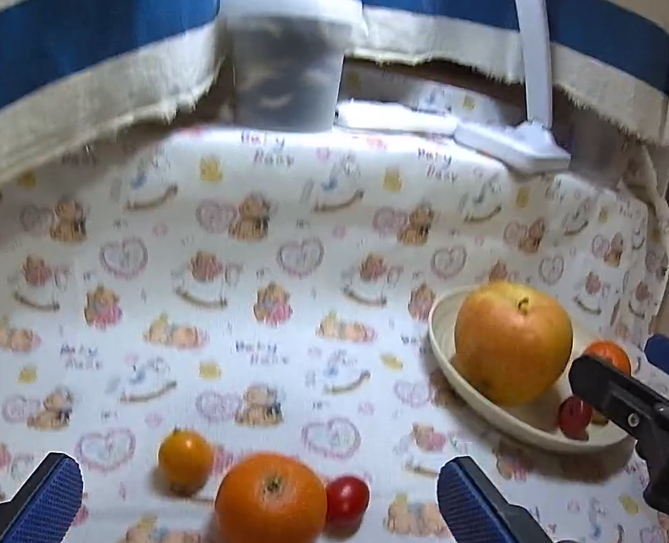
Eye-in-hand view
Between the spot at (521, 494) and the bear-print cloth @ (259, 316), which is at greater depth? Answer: the bear-print cloth @ (259, 316)
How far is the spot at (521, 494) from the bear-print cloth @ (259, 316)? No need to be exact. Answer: 9 inches
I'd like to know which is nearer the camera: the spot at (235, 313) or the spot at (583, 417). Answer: the spot at (583, 417)
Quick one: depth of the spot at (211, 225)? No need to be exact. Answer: 12 inches
